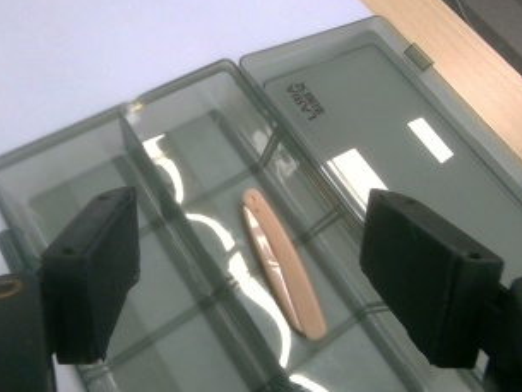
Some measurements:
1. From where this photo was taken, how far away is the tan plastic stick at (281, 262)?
18.6cm
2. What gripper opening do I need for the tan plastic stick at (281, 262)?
1.8cm
